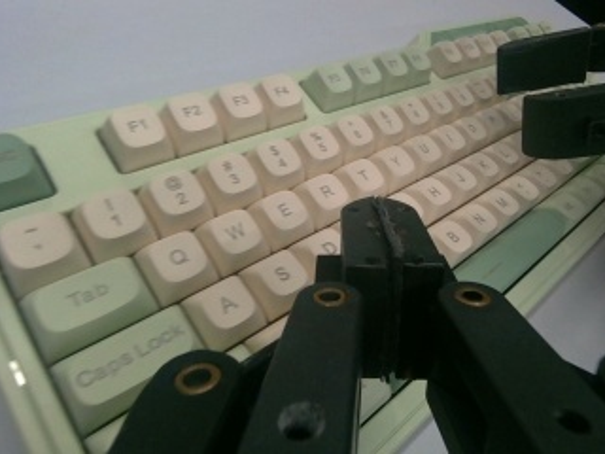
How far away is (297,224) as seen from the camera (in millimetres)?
136

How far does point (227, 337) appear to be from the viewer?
0.111 metres

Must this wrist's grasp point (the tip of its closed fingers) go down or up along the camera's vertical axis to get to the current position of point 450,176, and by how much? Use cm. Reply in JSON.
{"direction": "up", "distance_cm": 2.3}

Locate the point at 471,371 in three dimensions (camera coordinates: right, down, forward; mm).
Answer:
(25, 21, 58)

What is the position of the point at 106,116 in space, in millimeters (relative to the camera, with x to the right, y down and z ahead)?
(-66, -37, 143)

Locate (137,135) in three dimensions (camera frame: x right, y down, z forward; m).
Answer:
(-0.051, -0.029, 0.132)

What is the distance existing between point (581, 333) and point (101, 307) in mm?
195

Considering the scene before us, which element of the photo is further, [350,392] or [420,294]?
[420,294]

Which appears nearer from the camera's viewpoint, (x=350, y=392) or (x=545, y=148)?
(x=350, y=392)

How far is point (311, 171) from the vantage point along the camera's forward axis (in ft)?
0.501

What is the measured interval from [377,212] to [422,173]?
3.41 inches

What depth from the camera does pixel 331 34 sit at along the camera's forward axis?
274 mm

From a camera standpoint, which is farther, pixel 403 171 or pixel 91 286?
pixel 403 171

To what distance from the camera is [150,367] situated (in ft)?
0.330

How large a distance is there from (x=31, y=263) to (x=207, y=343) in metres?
0.047

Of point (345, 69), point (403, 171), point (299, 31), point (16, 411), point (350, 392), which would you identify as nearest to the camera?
point (350, 392)

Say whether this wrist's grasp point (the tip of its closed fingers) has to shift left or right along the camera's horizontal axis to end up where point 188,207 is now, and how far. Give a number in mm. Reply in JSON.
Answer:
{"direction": "left", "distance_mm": 52}

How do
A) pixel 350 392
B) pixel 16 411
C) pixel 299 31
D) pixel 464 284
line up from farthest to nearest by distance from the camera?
pixel 299 31, pixel 16 411, pixel 464 284, pixel 350 392

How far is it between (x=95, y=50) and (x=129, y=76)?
0.024m

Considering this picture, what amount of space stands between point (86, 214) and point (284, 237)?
0.056 meters

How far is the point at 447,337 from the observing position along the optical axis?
0.220 ft

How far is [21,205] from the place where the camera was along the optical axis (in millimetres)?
120

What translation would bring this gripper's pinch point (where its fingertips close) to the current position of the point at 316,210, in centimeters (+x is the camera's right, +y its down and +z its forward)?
(-1.3, -0.8, 3.2)

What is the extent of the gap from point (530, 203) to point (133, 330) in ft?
0.539

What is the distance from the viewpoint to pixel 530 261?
0.158 m

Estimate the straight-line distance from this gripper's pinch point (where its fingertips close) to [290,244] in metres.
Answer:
0.035

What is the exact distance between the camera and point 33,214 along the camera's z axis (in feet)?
0.363
